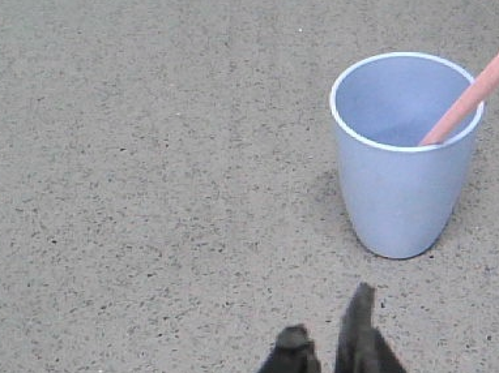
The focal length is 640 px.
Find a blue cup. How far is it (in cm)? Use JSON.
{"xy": [401, 187], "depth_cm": 32.5}
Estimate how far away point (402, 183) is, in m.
0.32
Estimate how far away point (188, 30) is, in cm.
55.7
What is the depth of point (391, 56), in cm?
34.7
